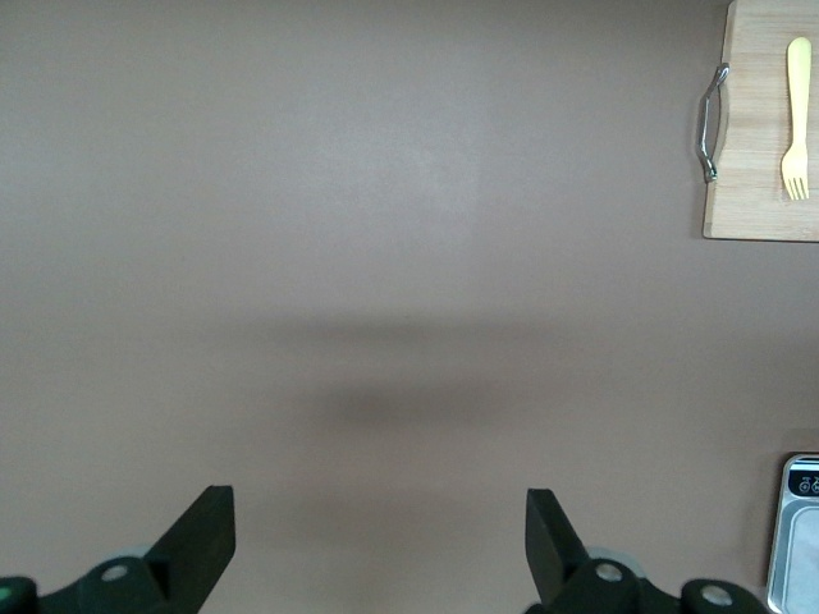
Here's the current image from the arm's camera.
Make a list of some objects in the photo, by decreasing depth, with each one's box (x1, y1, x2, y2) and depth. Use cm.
1. wooden tray: [704, 0, 819, 242], 52.6 cm
2. yellow fork: [782, 37, 811, 200], 49.9 cm

